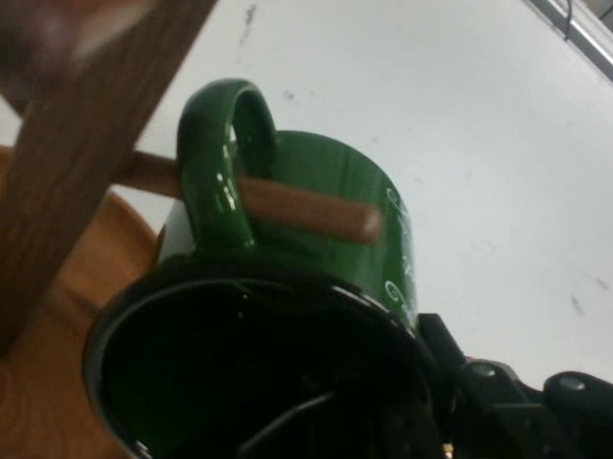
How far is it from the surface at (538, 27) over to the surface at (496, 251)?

Around 270 mm.

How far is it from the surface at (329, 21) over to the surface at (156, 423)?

Around 352 mm.

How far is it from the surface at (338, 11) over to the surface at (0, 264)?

Around 336 mm.

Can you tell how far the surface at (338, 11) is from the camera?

476 mm or so.

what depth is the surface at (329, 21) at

The depth is 466 mm.

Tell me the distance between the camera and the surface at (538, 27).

Depth: 616 mm.

